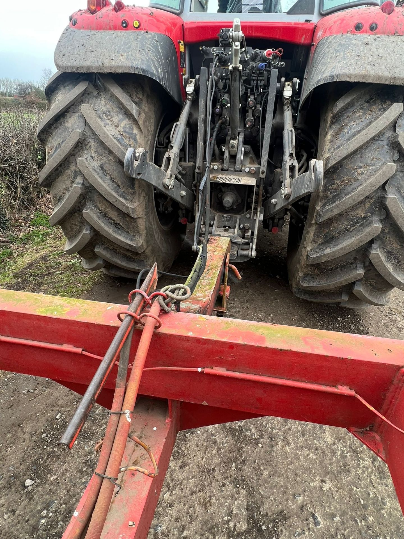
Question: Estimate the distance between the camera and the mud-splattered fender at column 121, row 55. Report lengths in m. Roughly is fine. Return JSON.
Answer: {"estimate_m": 2.2}

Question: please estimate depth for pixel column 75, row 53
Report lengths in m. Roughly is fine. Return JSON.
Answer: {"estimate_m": 2.3}

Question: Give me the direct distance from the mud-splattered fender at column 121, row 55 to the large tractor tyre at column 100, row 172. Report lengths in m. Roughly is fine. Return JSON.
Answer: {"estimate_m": 0.7}

